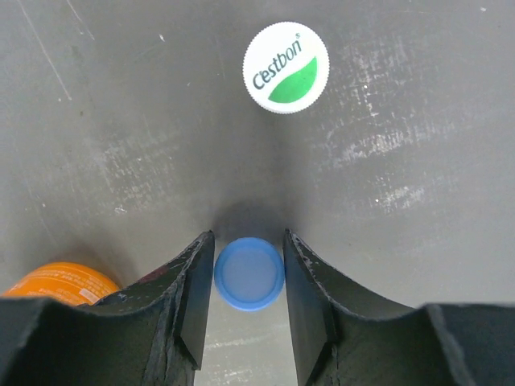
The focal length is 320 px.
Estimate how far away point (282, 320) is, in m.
0.168
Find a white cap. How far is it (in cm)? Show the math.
Pixel: (286, 58)
Opposite edges: (286, 22), (286, 112)
Apparent size = 112 - 22 = 90 px
Actual size ≈ 3.2 cm
Distance = focal length × actual size / apparent size = 320 × 3.2 / 90 = 11.4 cm
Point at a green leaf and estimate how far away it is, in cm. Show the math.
Pixel: (294, 86)
Opposite edges: (274, 102), (316, 71)
Apparent size = √((316 - 274)² + (102 - 71)²) = 52 px
Actual size ≈ 1.9 cm
Distance = focal length × actual size / apparent size = 320 × 1.9 / 52 = 11.7 cm
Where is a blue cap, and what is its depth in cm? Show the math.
Pixel: (249, 268)
Opposite edges: (249, 237), (249, 310)
Apparent size = 310 - 237 = 73 px
Actual size ≈ 3.3 cm
Distance = focal length × actual size / apparent size = 320 × 3.3 / 73 = 14.5 cm
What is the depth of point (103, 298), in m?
0.075
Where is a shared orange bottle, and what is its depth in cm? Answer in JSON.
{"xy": [72, 283], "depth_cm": 14.9}
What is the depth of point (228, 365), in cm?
18.3
